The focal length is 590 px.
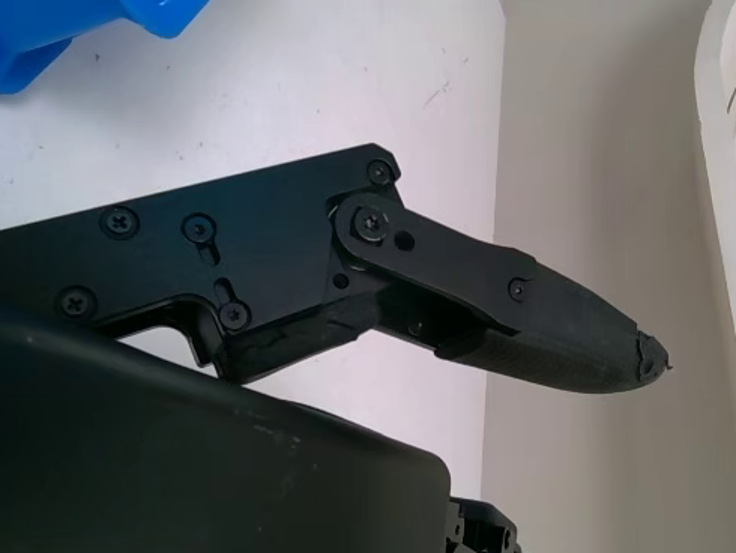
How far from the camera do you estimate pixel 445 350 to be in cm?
9.7

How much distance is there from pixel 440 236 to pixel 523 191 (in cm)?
61.0

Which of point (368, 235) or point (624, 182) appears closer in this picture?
point (368, 235)

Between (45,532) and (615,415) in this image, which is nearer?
(45,532)

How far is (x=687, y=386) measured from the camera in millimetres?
525

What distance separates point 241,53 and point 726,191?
39.4 centimetres

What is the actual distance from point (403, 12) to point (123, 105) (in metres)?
0.325

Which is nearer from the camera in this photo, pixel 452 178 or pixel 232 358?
pixel 232 358

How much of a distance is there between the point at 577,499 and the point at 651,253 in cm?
26.1

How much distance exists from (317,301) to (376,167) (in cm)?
2.3

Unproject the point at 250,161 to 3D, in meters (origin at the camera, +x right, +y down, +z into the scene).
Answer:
(-0.058, -0.057, 0.302)

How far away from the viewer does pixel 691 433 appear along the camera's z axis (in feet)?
1.666

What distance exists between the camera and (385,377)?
1.326 ft

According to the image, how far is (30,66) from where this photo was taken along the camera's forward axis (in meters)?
0.196

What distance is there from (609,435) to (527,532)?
11.8cm

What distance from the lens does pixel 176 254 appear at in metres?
0.076

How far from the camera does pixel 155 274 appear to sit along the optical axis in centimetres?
7.4

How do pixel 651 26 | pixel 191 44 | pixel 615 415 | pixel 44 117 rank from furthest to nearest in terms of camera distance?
1. pixel 651 26
2. pixel 615 415
3. pixel 191 44
4. pixel 44 117

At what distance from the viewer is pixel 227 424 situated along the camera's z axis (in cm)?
6.5

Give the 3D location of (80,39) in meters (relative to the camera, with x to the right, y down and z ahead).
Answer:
(-0.105, -0.086, 0.227)

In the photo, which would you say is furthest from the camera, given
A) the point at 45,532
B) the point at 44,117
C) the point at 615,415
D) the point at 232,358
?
the point at 615,415

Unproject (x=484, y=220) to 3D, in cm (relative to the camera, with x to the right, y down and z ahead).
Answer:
(12.5, -6.0, 62.9)

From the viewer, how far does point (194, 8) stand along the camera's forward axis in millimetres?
171
